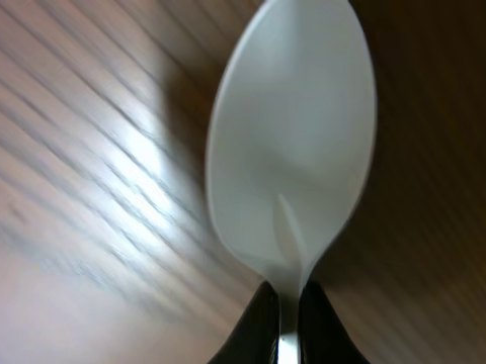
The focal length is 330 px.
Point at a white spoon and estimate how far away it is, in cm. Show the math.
Pixel: (293, 131)
Opposite edges: (206, 163), (360, 190)
Apparent span = sqrt((360 - 206)^2 + (190 - 163)^2) = 156 px
Physical span: about 3.8 cm
Depth = focal length * physical span / apparent span = 330 * 3.8 / 156 = 8.0 cm
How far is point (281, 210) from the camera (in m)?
0.082
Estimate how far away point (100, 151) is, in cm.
7.6
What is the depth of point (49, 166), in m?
0.077
